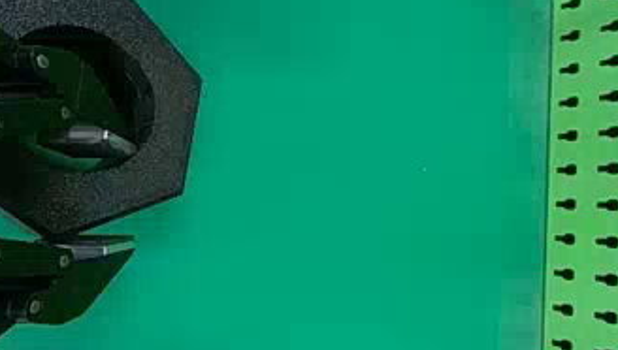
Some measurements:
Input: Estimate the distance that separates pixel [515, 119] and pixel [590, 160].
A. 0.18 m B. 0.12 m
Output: B.
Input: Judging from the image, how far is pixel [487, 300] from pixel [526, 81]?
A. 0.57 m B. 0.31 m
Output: B.
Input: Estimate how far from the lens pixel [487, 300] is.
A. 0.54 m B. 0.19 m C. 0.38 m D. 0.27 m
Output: A.
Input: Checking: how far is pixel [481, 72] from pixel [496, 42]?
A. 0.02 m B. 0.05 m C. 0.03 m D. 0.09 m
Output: B.
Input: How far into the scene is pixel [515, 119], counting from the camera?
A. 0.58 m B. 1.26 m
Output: A.
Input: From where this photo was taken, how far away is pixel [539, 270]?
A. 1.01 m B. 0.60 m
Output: B.
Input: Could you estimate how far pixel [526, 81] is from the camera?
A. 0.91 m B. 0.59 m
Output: B.
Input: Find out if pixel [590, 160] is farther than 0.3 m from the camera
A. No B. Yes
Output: B.
